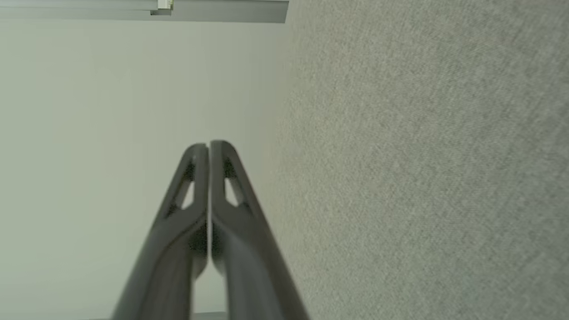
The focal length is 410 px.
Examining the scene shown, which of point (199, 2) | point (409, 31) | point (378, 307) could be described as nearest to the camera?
point (409, 31)

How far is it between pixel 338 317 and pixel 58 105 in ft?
2.176

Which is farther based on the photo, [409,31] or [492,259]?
[409,31]

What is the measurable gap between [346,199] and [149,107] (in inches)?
23.43

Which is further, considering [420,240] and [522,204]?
[420,240]

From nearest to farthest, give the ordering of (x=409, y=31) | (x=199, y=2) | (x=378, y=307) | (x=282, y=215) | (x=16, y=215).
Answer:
(x=409, y=31) → (x=378, y=307) → (x=282, y=215) → (x=199, y=2) → (x=16, y=215)

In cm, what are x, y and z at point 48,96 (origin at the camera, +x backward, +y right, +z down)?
(-70.6, -44.4, -11.8)

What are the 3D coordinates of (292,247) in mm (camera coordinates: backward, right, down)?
(-380, 5, 76)

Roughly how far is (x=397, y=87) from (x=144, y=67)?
600 mm

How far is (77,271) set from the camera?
104.0 cm

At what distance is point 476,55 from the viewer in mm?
179

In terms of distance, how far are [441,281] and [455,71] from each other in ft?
0.304

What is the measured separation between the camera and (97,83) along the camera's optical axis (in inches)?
28.25

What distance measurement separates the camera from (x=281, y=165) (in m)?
0.415

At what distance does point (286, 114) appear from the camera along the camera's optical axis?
39.2 cm

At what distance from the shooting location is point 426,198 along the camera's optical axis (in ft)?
0.695

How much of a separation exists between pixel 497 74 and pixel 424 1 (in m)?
0.056

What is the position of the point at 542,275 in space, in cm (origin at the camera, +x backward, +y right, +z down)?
(-16.2, 8.5, 3.8)

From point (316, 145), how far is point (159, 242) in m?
0.254

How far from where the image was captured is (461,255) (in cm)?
19.4

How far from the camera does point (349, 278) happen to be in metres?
0.283

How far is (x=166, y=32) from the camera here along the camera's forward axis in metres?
0.689

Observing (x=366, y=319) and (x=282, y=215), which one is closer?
(x=366, y=319)
